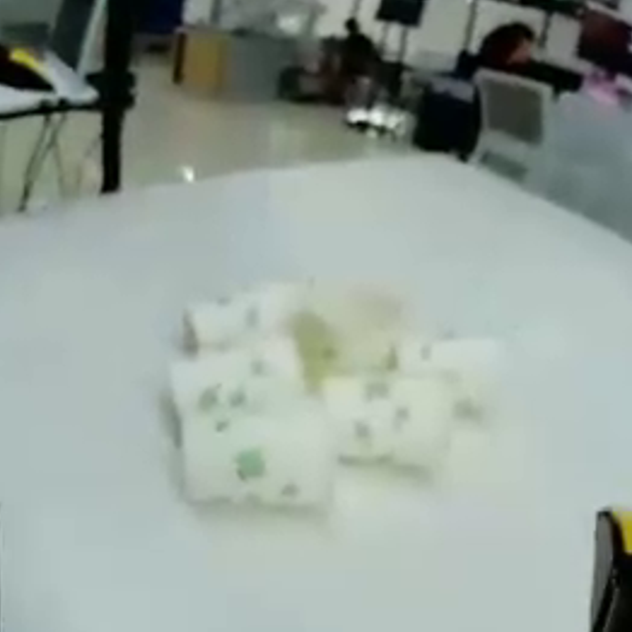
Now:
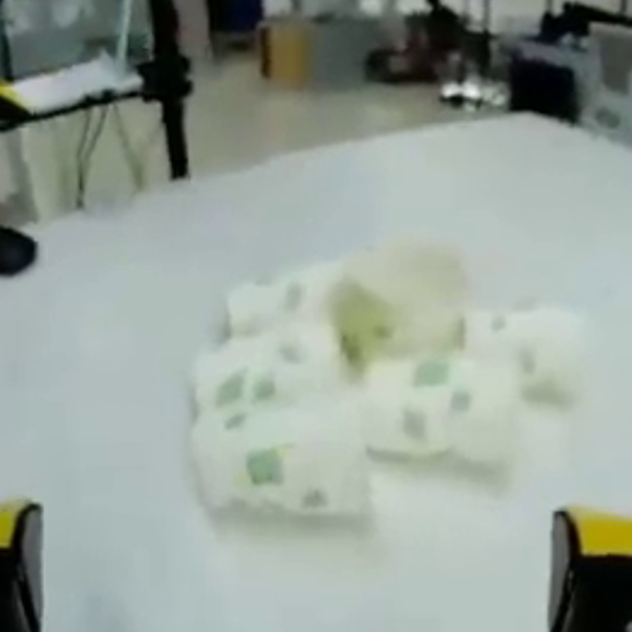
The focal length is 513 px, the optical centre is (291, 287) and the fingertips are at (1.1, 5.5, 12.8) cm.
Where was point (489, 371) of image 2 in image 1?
[424, 391]
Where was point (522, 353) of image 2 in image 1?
[451, 377]
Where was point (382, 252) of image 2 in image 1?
[334, 286]
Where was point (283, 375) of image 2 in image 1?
[254, 386]
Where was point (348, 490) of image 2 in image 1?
[316, 484]
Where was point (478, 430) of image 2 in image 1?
[414, 440]
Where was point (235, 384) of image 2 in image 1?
[212, 393]
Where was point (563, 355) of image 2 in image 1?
[485, 380]
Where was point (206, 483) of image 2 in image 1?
[189, 477]
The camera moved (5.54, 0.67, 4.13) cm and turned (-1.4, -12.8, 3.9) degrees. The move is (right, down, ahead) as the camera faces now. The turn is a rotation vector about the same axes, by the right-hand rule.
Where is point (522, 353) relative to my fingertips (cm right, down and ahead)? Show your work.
Same point in image 1: (451, 377)
Lens distortion: too large to triangulate
Depth ~ 27.6 cm
Right of the camera ~ 13.5 cm
Down from the camera ~ 3.9 cm
From the fingertips = (right, down, depth) - fingertips = (13.5, 3.9, 27.6) - (1.1, 5.5, 12.8) = (12.4, -1.6, 14.8) cm
If I closed now, would that point be between the fingertips? no
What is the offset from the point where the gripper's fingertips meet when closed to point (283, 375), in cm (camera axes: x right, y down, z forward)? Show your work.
Same point in image 1: (254, 386)
Lens distortion: small
Corrected for the turn = (254, 386) rotated by (1.4, 12.8, -3.9) degrees = (376, 372)
Shift in x = 376 - 283 = 93 px
Pixels from centre = 376 - 291 = 85 px
Depth = (focal length * move right - pixels from centre * move ahead) / shift = (513 * 5.54 - 85 * 4.13) / 93 = (2842.02 - 351.05) / 93 = 2490.97 / 93 = 26.8 cm
Right of the camera = (x - centre x) * depth / focal length = (283 - 291) * 26.8 / 513 = -0.4 cm
Down from the camera = (y - centre y) * depth / focal length = (375 - 287) * 26.8 / 513 = 4.6 cm
From the fingertips = (right, down, depth) - fingertips = (-0.4, 4.6, 26.8) - (1.1, 5.5, 12.8) = (-1.5, -0.9, 14.0) cm
If I closed now, would that point be between the fingertips? no
